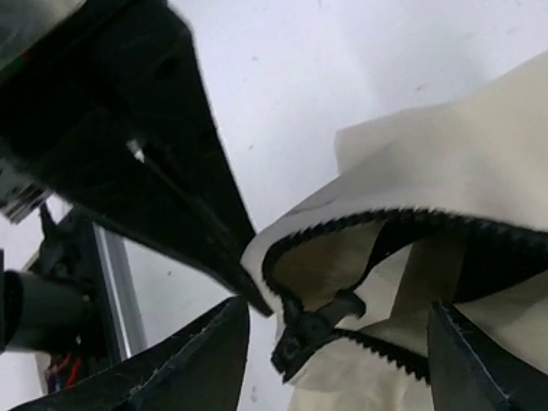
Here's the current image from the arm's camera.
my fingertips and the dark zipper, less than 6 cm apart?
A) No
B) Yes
B
